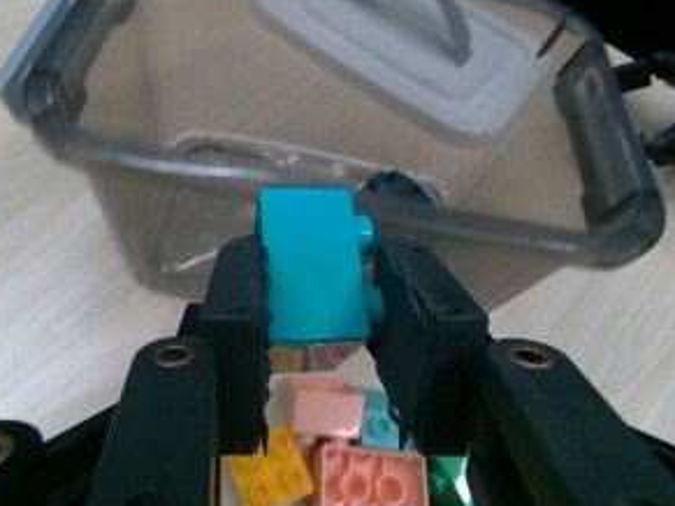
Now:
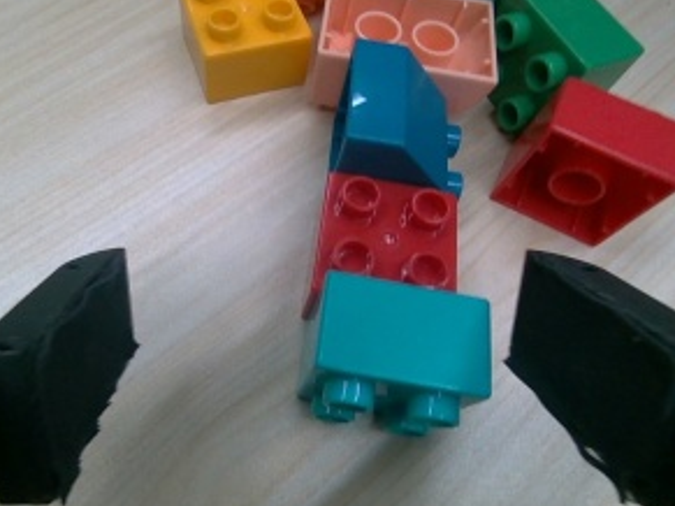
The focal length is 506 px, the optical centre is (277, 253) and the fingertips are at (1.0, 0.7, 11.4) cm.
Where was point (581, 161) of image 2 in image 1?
out of view
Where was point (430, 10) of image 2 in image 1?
[386, 465]
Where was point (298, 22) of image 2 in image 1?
[305, 481]
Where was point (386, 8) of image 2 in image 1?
[360, 466]
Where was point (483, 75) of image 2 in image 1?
out of view
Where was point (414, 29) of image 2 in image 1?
[377, 482]
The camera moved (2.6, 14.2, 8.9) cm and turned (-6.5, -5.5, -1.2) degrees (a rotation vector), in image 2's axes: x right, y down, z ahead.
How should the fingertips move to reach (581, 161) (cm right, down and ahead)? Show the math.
Match in image 1: out of view, so can't triangulate
Estimated depth ≈ 12.2 cm
Right of the camera = (x - centre x) · depth / focal length = (581 - 277) · 12.2 / 506 = 7.3 cm
Down from the camera = (y - centre y) · depth / focal length = (161 - 253) · 12.2 / 506 = -2.2 cm
From the fingertips = (right, down, depth) - fingertips = (7.3, -2.2, 12.2) - (1.0, 0.7, 11.4) = (6.3, -2.9, 0.8) cm
If I closed now, would that point be between the fingertips? no
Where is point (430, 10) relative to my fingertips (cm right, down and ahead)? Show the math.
Match in image 1: (386, 465)
Lens distortion: small
Without the rotation = (386, 465) rotated by (6.5, 5.5, 1.2) degrees = (429, 407)
Disparity in y = 407 - 10 = 397 px
Pixels from centre = 407 - 253 = 154 px
Depth = (focal length · move down - pixels from centre · move ahead) / disparity = (506 · 14.2 - 154 · 8.9) / 397 = (7185.2 - 1370.6) / 397 = 5814.6 / 397 = 14.6 cm
Right of the camera = (x - centre x) · depth / focal length = (430 - 277) · 14.6 / 506 = 4.4 cm
Down from the camera = (y - centre y) · depth / focal length = (10 - 253) · 14.6 / 506 = -7.0 cm
From the fingertips = (right, down, depth) - fingertips = (4.4, -7.0, 14.6) - (1.0, 0.7, 11.4) = (3.4, -7.7, 3.2) cm
If I closed now, would that point be between the fingertips? no
